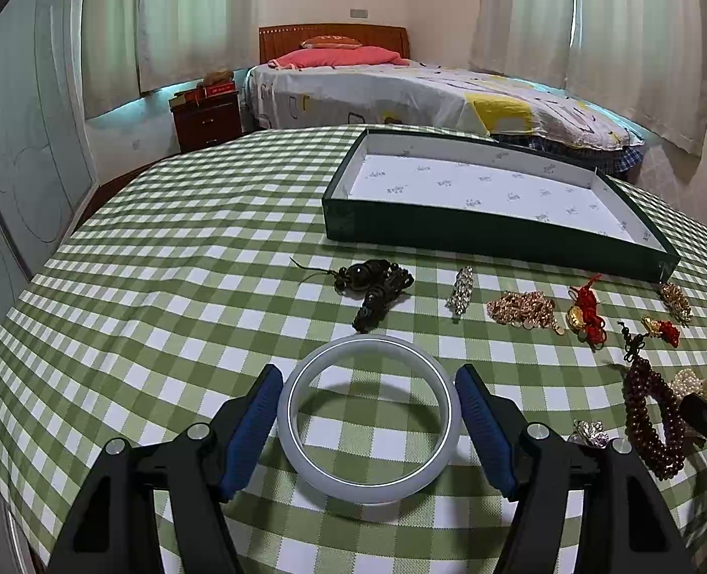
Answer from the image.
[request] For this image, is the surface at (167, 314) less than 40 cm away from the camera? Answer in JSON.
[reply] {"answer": true}
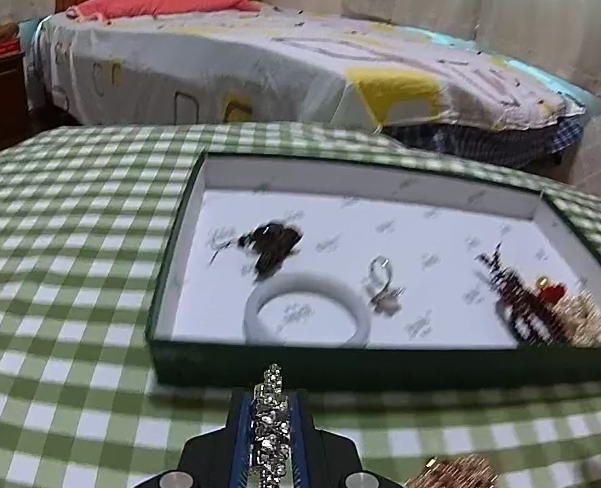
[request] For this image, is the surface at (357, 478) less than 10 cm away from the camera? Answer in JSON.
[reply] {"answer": true}
